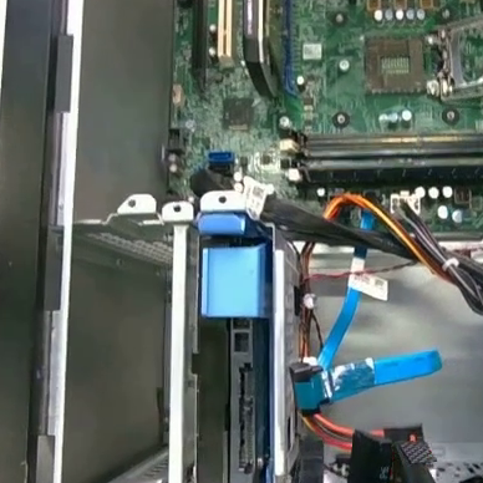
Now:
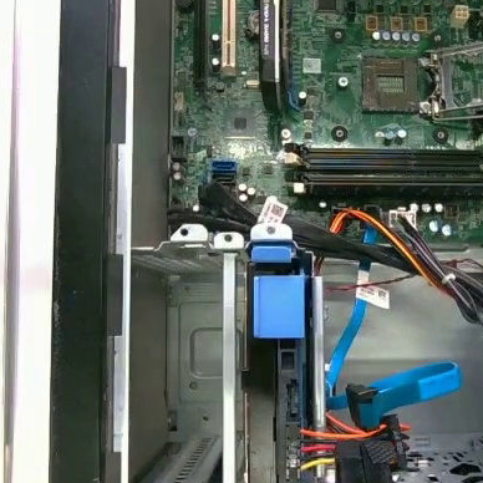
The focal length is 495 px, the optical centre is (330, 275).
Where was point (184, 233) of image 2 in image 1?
[132, 204]
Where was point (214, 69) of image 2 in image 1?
[213, 60]
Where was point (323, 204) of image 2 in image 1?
[321, 192]
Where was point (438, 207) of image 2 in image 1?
[447, 191]
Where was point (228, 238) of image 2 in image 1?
[177, 208]
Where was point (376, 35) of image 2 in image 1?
[378, 14]
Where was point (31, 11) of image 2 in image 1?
hidden
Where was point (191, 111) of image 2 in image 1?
[189, 104]
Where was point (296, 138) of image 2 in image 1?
[295, 125]
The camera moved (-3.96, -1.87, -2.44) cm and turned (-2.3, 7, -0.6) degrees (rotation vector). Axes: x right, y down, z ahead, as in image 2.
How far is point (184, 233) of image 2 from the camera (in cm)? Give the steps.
Match in image 1: (132, 204)
Lens distortion: small
Without the rotation = (132, 204) rotated by (2.3, -7, 0.6) degrees = (57, 176)
Shift in x = 57 - 184 = -127 px
Pixels from centre = 57 - 330 = -273 px
Depth = (focal length * move right - pixels from centre * move ahead) / shift = (495 * (-3.96) - (-273) * (-2.44)) / (-127) = (-1960.2 - 666.12) / (-127) = -2626.32 / (-127) = 20.7 cm
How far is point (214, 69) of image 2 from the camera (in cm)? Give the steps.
Match in image 1: (213, 60)
Lens distortion: small
Without the rotation = (213, 60) rotated by (2.3, -7, 0.6) degrees = (146, 26)
Shift in x = 146 - 214 = -68 px
Pixels from centre = 146 - 330 = -184 px
Depth = (focal length * move right - pixels from centre * move ahead) / shift = (495 * (-3.96) - (-184) * (-2.44)) / (-68) = (-1960.2 - 448.96) / (-68) = -2409.16 / (-68) = 35.4 cm
